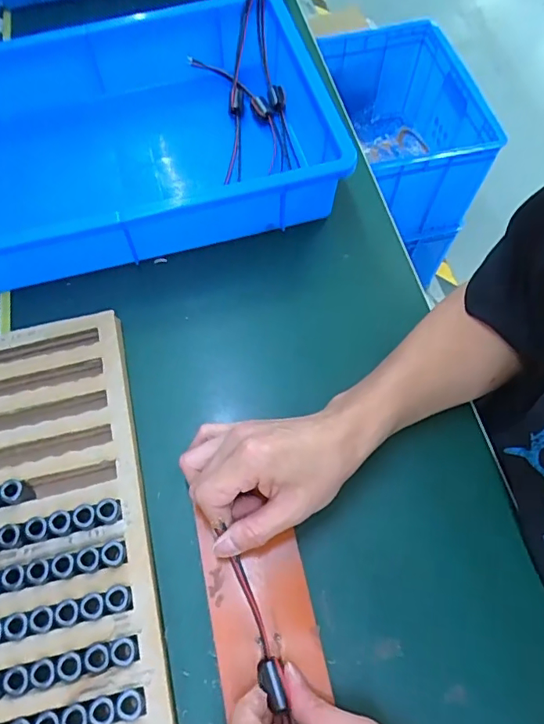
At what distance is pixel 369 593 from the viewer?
14.79 inches

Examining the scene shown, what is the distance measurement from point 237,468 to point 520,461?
199 mm

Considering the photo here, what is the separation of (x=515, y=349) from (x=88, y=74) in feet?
1.681

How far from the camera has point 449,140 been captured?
1.069 metres

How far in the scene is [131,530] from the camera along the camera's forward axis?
1.215 feet

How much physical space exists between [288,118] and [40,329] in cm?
33.3

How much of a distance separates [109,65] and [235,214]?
24.7 cm

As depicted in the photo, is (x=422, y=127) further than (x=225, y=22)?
Yes

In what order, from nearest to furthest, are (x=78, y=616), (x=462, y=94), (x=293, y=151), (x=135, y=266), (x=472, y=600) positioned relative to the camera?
(x=78, y=616), (x=472, y=600), (x=135, y=266), (x=293, y=151), (x=462, y=94)

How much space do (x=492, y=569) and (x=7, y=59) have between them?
2.161 feet

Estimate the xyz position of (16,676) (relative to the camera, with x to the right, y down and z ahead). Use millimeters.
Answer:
(-167, 206, 318)

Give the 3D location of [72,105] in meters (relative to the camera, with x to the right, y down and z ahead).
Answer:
(-0.225, -0.288, 0.570)

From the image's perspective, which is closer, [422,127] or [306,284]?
[306,284]

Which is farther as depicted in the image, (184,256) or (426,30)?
(426,30)

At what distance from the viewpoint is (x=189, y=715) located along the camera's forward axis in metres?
0.339

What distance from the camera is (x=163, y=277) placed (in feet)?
1.612

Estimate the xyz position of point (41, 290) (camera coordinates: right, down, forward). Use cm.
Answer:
(-22.4, -6.9, 48.5)

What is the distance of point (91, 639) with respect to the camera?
0.333m

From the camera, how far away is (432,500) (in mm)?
396

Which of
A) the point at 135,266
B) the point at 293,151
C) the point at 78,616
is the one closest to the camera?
the point at 78,616

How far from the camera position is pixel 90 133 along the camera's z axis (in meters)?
0.585

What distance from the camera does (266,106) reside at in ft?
1.824

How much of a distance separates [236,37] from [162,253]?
0.826ft
